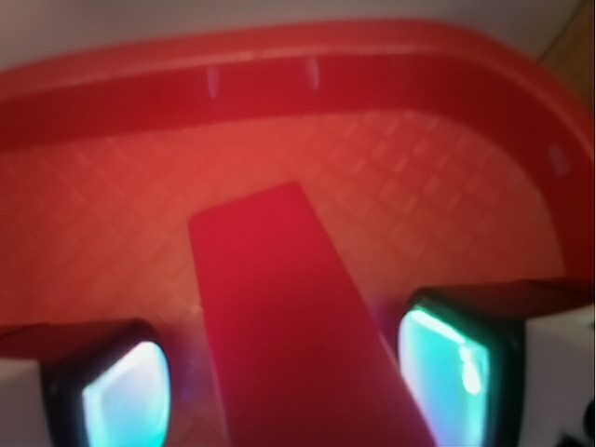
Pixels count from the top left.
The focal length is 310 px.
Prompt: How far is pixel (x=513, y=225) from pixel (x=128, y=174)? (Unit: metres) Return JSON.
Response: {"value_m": 0.100}

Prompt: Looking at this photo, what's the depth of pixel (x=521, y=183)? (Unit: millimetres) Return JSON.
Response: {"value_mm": 77}

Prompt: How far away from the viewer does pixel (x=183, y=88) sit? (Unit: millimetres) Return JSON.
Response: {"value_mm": 76}

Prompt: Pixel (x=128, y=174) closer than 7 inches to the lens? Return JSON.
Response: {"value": true}

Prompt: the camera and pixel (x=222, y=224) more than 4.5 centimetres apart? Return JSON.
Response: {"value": true}

